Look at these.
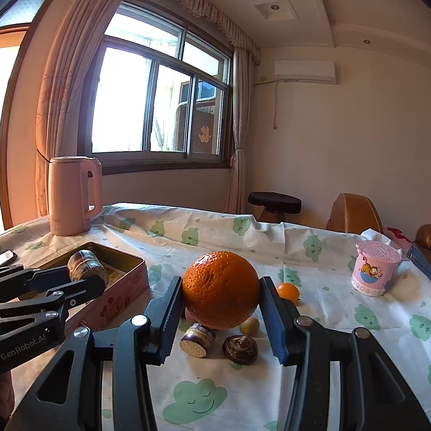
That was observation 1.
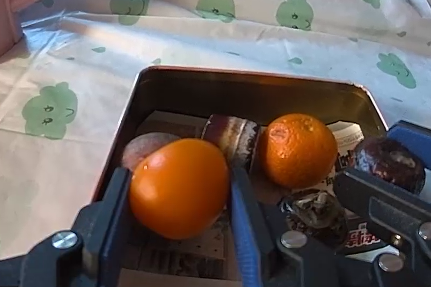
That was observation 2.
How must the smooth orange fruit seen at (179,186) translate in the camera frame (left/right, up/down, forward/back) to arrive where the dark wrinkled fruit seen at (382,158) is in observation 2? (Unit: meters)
right by 0.082 m, up by 0.004 m, forward by 0.012 m
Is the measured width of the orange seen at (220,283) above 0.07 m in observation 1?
no
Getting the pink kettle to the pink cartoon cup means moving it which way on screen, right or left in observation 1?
right
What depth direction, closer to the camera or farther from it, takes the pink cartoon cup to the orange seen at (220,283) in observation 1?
closer
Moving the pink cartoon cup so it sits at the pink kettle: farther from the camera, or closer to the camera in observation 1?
farther
